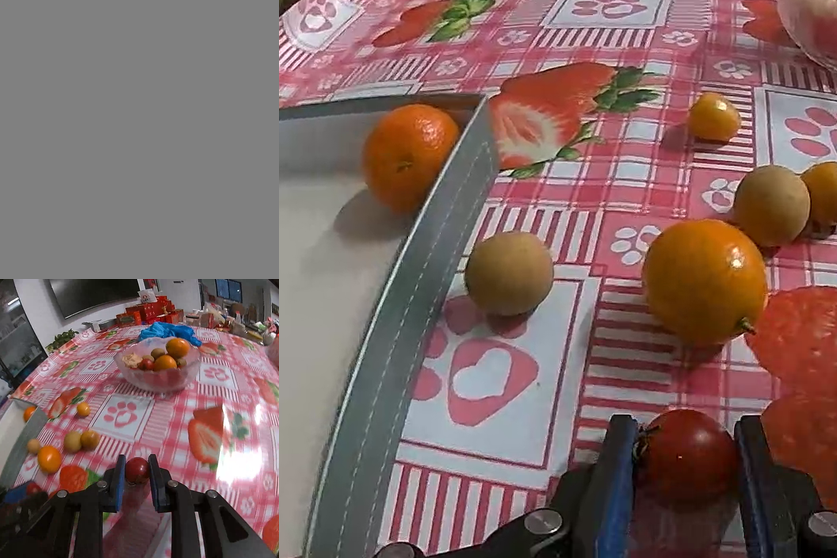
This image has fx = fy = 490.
From the viewpoint of this photo, the point at <569, 516> is 8.4 cm away.
From the viewpoint of this photo, the point at <773, 442> is 11.9 cm away.
From the viewpoint of this photo, the red cherry tomato at <688, 455> is 10.3 cm away.
From the viewpoint of this photo, the point at <425, 323> is 15.1 cm away.
From the viewpoint of this photo, the point at <663, 191> is 17.9 cm away.
From the viewpoint of this photo, the point at <709, 154> is 18.8 cm away.
